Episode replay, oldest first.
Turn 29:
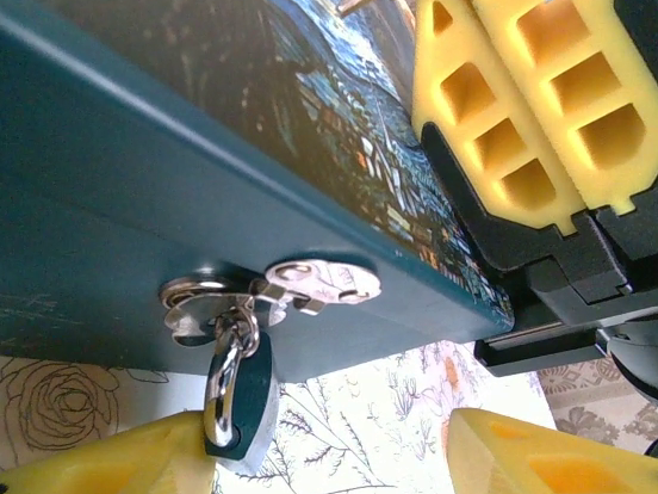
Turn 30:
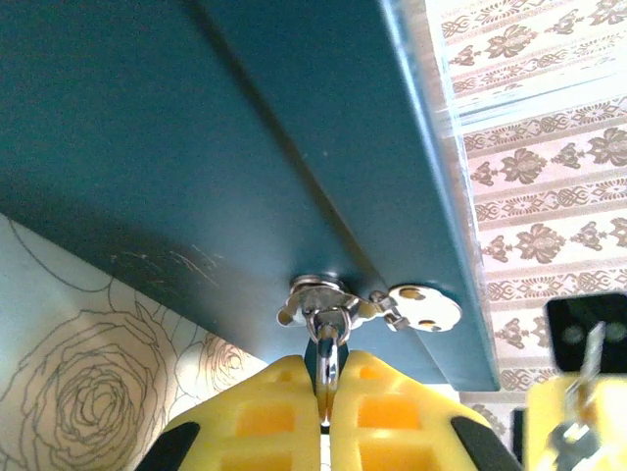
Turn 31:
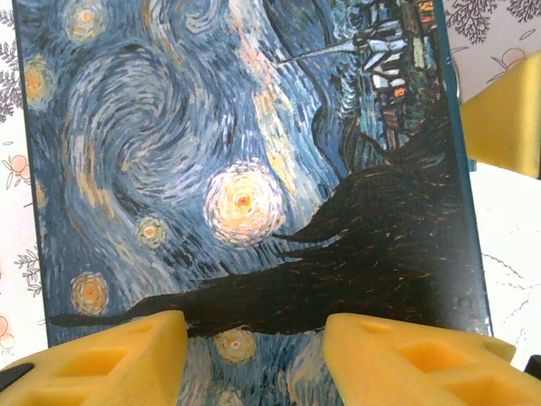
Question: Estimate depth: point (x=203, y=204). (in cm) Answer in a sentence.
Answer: Point (x=203, y=204) has a depth from the camera of 9.4 cm.

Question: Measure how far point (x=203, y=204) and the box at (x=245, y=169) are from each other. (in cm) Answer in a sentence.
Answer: The real-world distance between point (x=203, y=204) and the box at (x=245, y=169) is approximately 1.6 cm.

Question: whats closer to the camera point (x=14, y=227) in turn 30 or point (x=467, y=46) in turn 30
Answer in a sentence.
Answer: Of point (x=14, y=227) in turn 30 and point (x=467, y=46) in turn 30, the camera is closer to point (x=14, y=227) in turn 30.

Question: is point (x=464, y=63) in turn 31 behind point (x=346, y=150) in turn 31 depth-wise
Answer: Yes.

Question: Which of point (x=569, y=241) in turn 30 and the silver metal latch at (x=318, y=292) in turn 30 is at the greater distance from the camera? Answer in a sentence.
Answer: Of point (x=569, y=241) in turn 30 and the silver metal latch at (x=318, y=292) in turn 30, the one sitting further away is point (x=569, y=241) in turn 30.

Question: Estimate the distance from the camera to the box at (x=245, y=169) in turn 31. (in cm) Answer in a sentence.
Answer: The box at (x=245, y=169) in turn 31 appears at a camera distance of 9.3 cm.

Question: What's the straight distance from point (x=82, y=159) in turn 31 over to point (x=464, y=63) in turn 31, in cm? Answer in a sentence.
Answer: The vector from point (x=82, y=159) in turn 31 to point (x=464, y=63) in turn 31 has a length of 16.7 cm.

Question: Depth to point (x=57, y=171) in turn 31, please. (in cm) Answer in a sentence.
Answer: The distance from the camera to point (x=57, y=171) in turn 31 is 10.1 cm.

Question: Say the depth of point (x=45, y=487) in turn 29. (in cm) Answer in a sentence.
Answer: The camera is separated from point (x=45, y=487) in turn 29 by 6.2 cm.

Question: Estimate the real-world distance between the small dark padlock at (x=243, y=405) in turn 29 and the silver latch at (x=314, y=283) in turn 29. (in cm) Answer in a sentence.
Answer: From the small dark padlock at (x=243, y=405) in turn 29 to the silver latch at (x=314, y=283) in turn 29 it is 3.1 cm.

